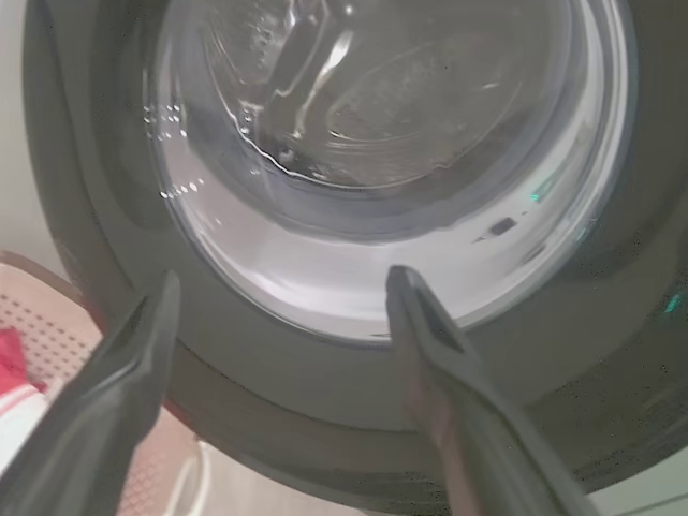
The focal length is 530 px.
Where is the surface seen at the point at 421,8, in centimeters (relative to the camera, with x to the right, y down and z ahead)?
(5.9, -19.2, 40.6)

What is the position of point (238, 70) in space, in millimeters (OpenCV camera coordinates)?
(-91, -162, 446)

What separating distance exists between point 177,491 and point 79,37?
405 millimetres

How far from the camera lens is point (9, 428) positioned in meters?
0.446

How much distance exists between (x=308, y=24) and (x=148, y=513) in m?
0.467

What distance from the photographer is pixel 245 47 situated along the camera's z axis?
0.434m

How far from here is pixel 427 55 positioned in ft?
1.403

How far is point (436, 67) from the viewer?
0.432 meters

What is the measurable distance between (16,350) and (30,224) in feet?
0.438

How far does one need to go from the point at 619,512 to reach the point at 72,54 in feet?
3.066

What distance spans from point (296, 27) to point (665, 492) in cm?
82.2

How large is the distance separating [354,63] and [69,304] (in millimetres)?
354

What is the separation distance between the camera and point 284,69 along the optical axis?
444 millimetres

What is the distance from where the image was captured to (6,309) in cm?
49.1

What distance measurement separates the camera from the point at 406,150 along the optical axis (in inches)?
18.82

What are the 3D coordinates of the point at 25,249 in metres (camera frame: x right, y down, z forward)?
(-0.340, -0.009, 0.532)

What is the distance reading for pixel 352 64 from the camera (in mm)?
438

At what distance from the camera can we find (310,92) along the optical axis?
0.454 metres
